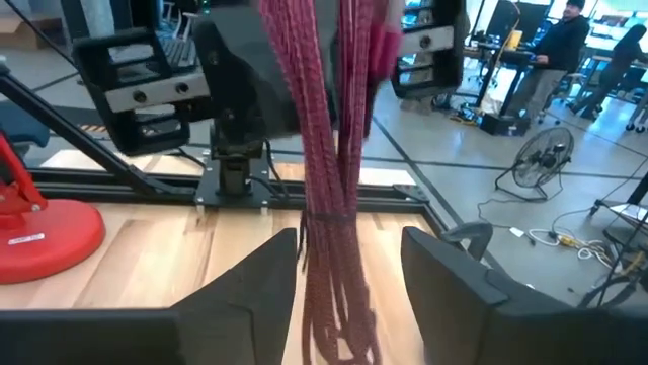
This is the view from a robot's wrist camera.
Q1. Distance of the spot at column 520, row 215 from the lens (centimeters)?
A1. That's 251.0 cm.

Q2. Which is further off, the spot at column 511, row 281 or the spot at column 330, row 287?
A2. I'd go with the spot at column 330, row 287.

Q3. Find the depth of the spot at column 522, row 135. I need it in centimeters.
A3. It's about 438.4 cm away.

Q4. Tell me the depth offset from the spot at column 320, row 260 to the spot at column 116, row 123. I need it in centimeters.
A4. Estimated 5.6 cm.

Q5. Taking 10 cm as the threshold, is the spot at column 125, row 31 beyond it from the camera? True or false?
A5. True.

Q6. Find the distance between the spot at column 522, row 135 and the spot at column 520, row 215. I need it in centimeters.
A6. Best guess: 238.6 cm.

Q7. Work out how far the spot at column 330, row 287 is from the spot at column 125, row 31. I need it in centimeters.
A7. About 14.4 cm apart.

Q8. Distance from the spot at column 320, row 260 to the spot at column 116, row 123 (centimeters)?
A8. approx 12.4 cm

